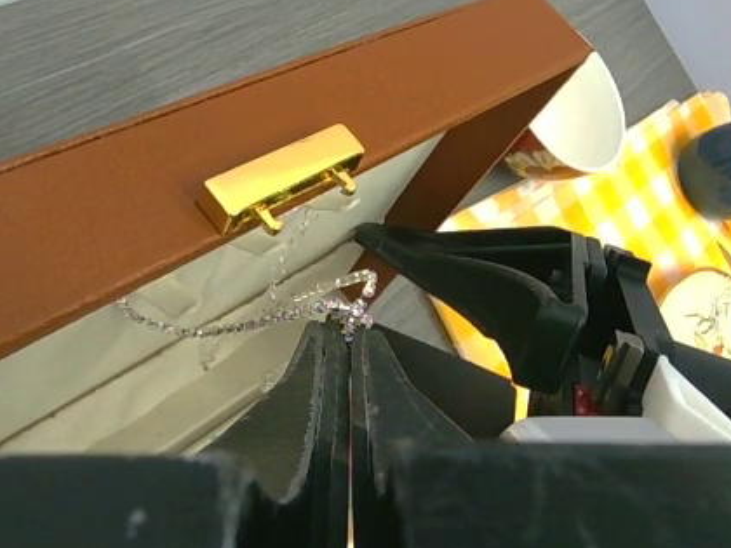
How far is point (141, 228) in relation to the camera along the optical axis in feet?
0.355

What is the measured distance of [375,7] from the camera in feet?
1.523

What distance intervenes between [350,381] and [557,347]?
0.072 metres

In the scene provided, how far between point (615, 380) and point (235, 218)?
10.0cm

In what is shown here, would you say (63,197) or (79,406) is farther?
(79,406)

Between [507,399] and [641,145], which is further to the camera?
[641,145]

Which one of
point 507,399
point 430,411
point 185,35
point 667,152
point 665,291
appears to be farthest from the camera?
point 667,152

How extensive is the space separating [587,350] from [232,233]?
0.377 feet

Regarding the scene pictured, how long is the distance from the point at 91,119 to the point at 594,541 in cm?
34.9

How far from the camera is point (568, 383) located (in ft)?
0.563

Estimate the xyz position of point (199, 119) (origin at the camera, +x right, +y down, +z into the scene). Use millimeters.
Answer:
(-30, -28, 122)

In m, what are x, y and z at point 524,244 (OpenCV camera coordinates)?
(0.057, -0.011, 0.243)

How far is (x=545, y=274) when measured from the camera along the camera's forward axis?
0.736 feet

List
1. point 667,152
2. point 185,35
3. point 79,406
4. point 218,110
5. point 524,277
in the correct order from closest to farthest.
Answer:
point 218,110
point 524,277
point 79,406
point 185,35
point 667,152

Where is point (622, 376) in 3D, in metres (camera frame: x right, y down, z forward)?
(0.060, 0.024, 0.161)

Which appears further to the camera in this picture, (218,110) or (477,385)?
(477,385)

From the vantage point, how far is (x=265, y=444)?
0.269 ft

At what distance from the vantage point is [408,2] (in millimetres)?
484

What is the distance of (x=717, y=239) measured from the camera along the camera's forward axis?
62.0cm

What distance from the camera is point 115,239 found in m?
0.106

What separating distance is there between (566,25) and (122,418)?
19.4cm

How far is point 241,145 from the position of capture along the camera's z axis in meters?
0.123

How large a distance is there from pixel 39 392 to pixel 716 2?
2.357ft
